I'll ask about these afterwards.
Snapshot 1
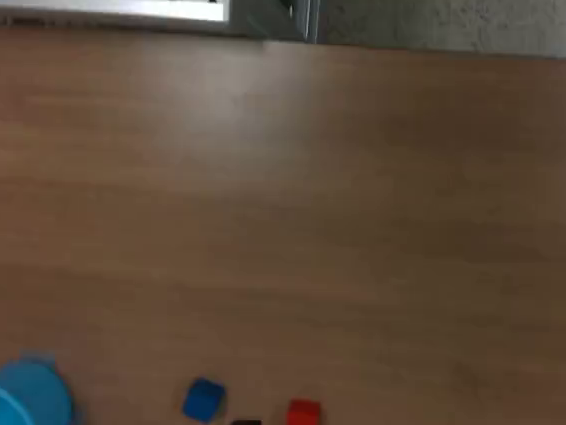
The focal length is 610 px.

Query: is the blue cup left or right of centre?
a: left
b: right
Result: a
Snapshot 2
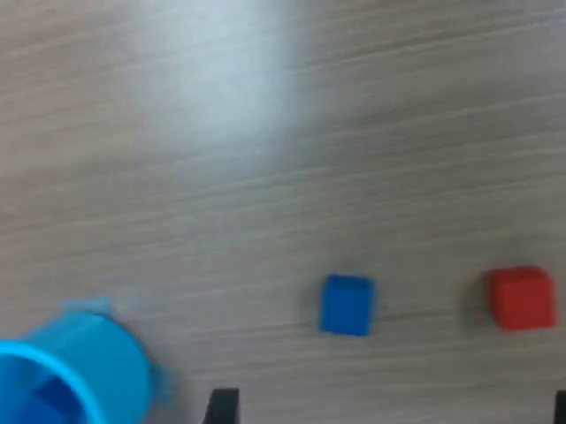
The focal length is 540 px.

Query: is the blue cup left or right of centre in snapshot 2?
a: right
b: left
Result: b
